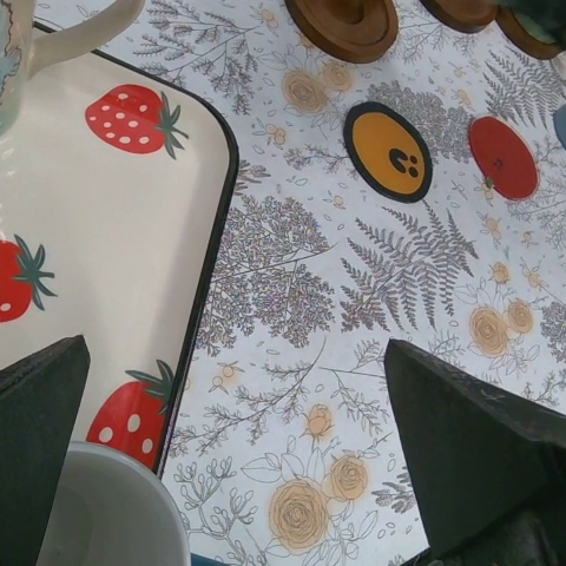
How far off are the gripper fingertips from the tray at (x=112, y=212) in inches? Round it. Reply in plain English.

From the fingertips, the distance to the tray at (x=112, y=212) comes to 7 in.

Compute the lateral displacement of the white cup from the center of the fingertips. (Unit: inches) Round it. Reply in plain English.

Taken left-right from the claw, the white cup is located 2 in to the left.

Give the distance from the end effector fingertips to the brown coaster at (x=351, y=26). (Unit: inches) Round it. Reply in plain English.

The brown coaster at (x=351, y=26) sits 15 in from the gripper's fingertips.

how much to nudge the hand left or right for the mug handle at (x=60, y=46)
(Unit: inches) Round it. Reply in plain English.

To line the gripper up with the mug handle at (x=60, y=46), it needs to move 4 in to the left.

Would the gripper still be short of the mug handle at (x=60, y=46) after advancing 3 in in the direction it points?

yes

